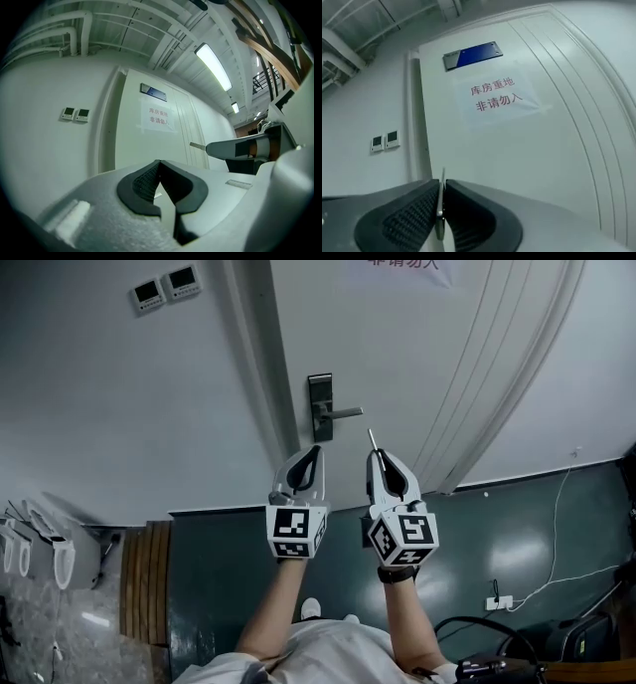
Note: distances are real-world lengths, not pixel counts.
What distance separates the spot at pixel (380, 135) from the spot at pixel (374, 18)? 1.001 meters
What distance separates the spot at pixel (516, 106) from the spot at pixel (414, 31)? 0.961 meters
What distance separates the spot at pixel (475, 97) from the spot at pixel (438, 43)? 0.422 meters
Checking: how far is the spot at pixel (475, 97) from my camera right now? 0.528 meters
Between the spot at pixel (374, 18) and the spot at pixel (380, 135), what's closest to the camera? the spot at pixel (380, 135)
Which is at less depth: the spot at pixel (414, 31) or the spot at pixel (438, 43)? the spot at pixel (438, 43)
